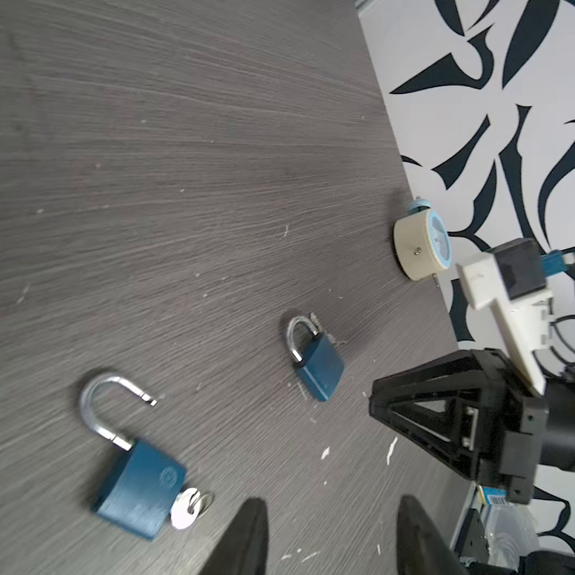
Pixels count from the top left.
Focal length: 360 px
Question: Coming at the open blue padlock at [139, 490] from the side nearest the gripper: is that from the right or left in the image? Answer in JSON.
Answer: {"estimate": "right"}

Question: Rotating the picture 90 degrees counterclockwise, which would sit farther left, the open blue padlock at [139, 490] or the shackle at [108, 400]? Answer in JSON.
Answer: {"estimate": "the shackle"}

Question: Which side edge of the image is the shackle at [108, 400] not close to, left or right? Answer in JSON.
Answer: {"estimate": "right"}

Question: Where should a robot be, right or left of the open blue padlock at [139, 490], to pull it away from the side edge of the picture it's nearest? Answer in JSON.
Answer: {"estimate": "right"}

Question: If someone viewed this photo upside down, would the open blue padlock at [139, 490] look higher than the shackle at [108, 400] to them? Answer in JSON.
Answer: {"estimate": "yes"}

